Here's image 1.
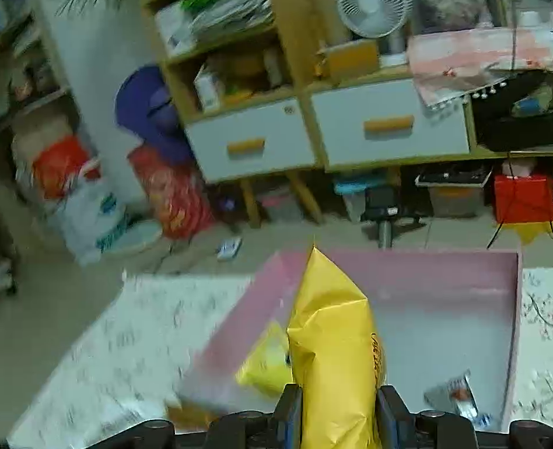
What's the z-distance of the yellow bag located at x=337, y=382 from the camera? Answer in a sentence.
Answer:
The camera is 12.3 centimetres from the yellow bag located at x=337, y=382.
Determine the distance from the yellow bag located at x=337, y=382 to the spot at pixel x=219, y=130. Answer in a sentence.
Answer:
I'd say 111.2 centimetres.
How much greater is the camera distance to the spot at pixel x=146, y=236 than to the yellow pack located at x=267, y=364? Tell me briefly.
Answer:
Something like 130.6 centimetres.
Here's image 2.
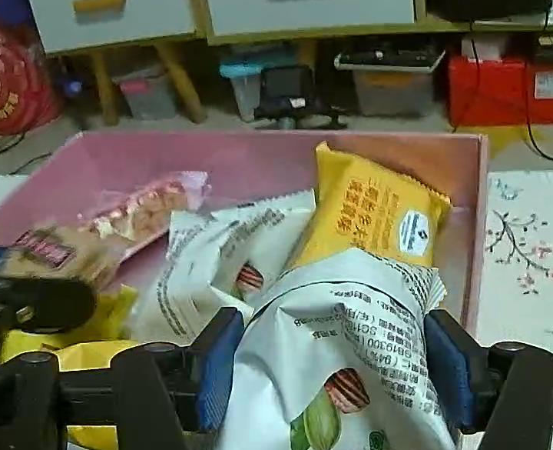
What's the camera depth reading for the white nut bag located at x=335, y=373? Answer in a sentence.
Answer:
That's 11.9 centimetres.
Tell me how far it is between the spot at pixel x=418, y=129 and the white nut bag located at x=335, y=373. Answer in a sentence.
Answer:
That's roughly 91.2 centimetres.
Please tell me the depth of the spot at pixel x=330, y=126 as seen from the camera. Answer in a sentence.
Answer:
The spot at pixel x=330, y=126 sits about 104.4 centimetres away.
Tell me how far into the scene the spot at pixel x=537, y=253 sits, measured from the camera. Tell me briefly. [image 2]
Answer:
25.1 centimetres from the camera.
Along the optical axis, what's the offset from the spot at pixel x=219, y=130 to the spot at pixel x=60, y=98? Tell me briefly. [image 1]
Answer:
Just about 59.9 centimetres.
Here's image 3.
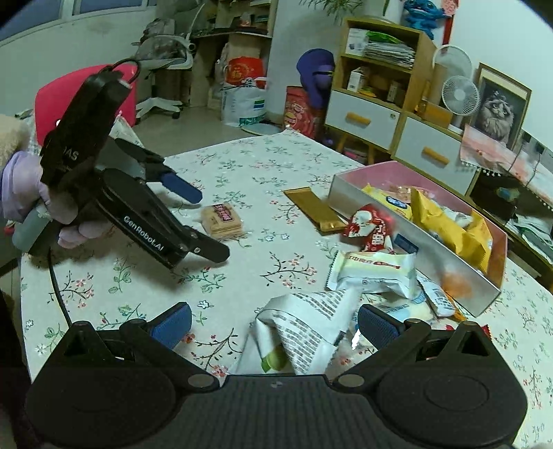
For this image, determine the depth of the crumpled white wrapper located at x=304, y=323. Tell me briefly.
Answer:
Approximately 13.8 centimetres.
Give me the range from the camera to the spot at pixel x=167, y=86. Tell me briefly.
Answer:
Around 176.7 centimetres.
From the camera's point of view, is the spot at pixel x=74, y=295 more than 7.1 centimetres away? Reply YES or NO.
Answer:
YES
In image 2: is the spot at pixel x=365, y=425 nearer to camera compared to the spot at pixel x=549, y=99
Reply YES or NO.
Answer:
YES
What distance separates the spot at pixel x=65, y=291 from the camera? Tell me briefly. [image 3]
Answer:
Somewhere near 17.7 centimetres.
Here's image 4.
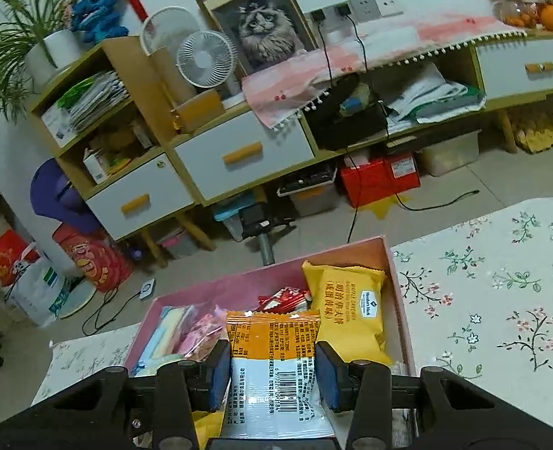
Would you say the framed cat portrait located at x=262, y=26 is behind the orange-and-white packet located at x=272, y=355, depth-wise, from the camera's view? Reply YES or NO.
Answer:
YES
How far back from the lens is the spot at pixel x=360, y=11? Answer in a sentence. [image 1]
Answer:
I'd say 98.3 centimetres.
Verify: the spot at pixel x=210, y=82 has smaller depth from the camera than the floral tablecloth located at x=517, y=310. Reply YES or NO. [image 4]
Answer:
NO
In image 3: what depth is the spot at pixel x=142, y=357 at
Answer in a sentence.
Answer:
It's 6.3 centimetres away.
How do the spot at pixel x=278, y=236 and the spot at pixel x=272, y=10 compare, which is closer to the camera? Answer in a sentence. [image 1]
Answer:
The spot at pixel x=272, y=10 is closest.
